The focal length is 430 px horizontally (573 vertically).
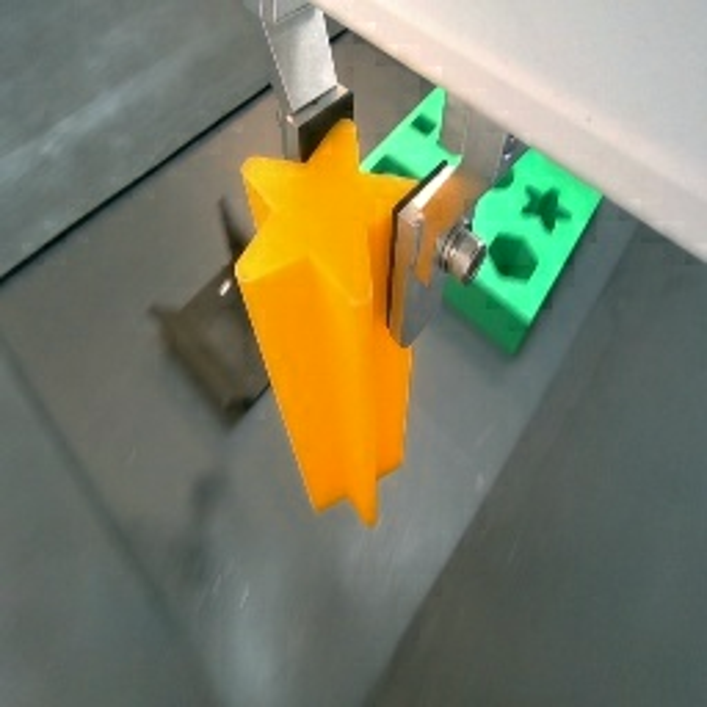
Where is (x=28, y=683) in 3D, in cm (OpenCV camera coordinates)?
(-19.2, 15.1, 26.0)

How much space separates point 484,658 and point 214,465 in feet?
0.830

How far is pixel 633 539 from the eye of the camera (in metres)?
0.274

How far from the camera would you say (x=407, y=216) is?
10.9 cm

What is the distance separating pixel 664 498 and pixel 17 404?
528 millimetres

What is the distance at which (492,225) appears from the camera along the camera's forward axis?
1.512ft

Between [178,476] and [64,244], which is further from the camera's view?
[64,244]

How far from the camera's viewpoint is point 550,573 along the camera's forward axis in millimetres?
294

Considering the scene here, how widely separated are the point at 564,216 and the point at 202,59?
489mm

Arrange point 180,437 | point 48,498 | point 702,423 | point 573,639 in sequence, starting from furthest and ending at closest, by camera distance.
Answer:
point 180,437 > point 48,498 > point 702,423 > point 573,639

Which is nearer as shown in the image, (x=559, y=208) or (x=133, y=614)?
(x=133, y=614)

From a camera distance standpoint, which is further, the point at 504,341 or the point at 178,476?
the point at 504,341

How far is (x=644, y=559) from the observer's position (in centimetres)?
26.3

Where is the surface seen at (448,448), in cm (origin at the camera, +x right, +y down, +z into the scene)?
(9.8, 6.8, 40.8)

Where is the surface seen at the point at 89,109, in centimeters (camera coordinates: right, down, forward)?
(-31.0, -22.2, 51.7)

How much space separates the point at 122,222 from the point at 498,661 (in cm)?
51.9

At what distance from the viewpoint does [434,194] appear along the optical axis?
0.349 feet

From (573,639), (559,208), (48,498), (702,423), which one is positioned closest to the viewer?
(573,639)

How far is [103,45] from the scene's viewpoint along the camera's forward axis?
1.713ft

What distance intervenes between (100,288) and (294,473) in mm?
277

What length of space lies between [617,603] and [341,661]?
195mm

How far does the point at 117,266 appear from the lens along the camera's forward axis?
492 mm

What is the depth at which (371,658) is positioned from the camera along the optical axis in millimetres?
333
